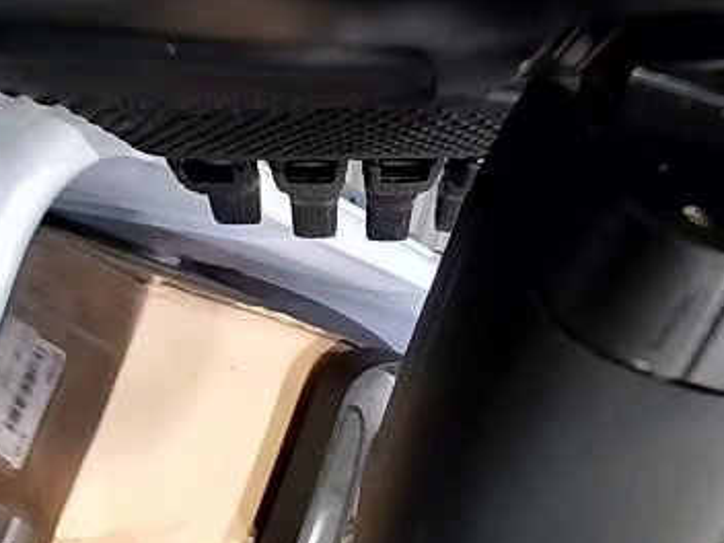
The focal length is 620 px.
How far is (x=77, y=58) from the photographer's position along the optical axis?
0.060m

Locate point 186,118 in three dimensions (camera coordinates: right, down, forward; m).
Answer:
(-0.025, -0.022, 0.088)

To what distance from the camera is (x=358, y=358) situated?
1.491ft

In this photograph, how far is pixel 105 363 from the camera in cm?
34.1

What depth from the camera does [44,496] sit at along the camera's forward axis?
343 millimetres

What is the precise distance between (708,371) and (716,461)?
12mm

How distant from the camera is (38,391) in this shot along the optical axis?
36.0 cm

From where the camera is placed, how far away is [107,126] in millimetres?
86

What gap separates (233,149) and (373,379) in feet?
1.245

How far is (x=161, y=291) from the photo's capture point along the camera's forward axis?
345 millimetres

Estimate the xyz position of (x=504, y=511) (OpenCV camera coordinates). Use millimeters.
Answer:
(17, 28, 72)

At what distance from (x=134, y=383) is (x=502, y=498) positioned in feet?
1.022

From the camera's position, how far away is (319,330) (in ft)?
1.460

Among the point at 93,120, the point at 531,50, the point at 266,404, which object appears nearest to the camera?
the point at 531,50

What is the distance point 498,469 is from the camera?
0.234 ft

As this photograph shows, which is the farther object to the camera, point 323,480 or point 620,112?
point 323,480

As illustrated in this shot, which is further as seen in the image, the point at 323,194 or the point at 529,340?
the point at 323,194

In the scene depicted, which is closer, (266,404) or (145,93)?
(145,93)

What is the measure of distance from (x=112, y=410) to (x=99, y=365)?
0.026 metres

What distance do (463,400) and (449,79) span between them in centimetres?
3.6

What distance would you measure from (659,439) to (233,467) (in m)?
0.394

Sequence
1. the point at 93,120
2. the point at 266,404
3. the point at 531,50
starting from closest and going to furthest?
the point at 531,50
the point at 93,120
the point at 266,404

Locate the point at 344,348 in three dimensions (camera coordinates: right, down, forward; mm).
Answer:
(-13, 57, 458)
